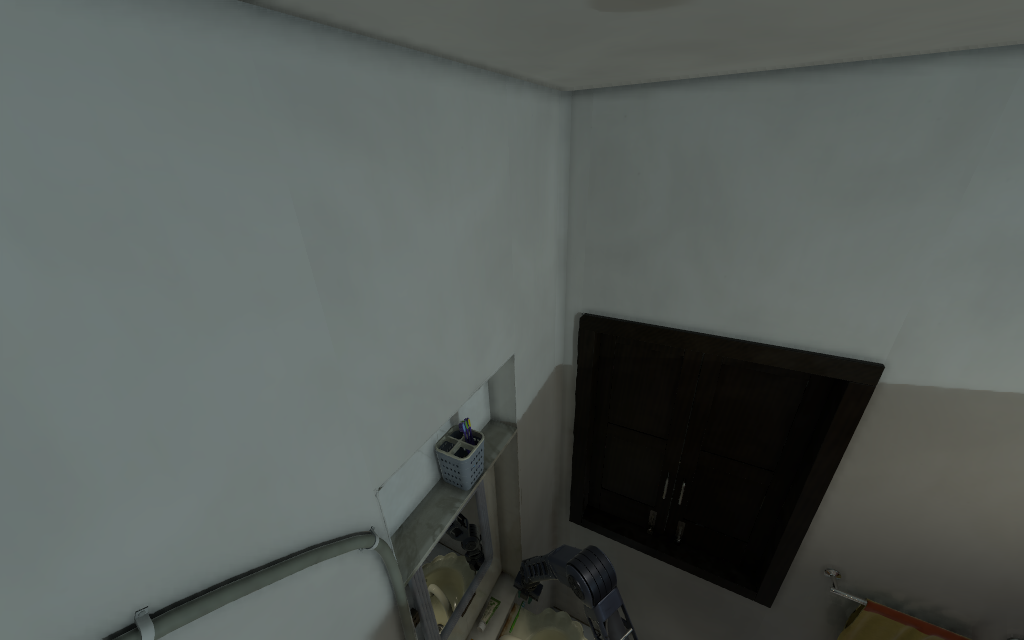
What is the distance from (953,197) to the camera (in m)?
0.82

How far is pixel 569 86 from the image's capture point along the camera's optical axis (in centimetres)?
102.0

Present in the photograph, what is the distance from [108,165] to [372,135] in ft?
1.00

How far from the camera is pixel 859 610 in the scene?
1.27 metres

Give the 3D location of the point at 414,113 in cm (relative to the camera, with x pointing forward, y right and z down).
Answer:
(61.0, -16.3, -34.4)

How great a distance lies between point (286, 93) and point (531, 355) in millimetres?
976

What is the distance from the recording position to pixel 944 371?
0.95 m

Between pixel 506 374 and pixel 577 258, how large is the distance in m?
0.48

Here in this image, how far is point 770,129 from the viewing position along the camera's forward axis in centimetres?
92.6

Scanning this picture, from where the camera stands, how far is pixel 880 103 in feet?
2.69

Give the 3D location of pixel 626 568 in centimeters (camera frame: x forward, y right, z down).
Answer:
(183.2, 57.3, 124.4)

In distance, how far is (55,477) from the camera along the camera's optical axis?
32.1cm

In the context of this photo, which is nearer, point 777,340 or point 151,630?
point 151,630

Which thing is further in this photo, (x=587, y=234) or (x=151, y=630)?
(x=587, y=234)

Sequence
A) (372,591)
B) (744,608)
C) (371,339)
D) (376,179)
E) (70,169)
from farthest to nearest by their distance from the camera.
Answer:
(744,608), (372,591), (371,339), (376,179), (70,169)

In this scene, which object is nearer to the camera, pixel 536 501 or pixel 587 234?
pixel 587 234

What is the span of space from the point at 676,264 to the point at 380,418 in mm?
972

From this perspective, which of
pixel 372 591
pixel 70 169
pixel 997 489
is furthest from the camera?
pixel 997 489

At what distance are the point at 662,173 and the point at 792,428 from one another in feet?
3.18

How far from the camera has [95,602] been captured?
1.180ft

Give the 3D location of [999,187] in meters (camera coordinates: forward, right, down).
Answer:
(0.788, 1.050, -0.285)

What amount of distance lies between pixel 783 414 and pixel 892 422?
0.860 feet

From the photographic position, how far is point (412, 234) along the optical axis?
655 mm
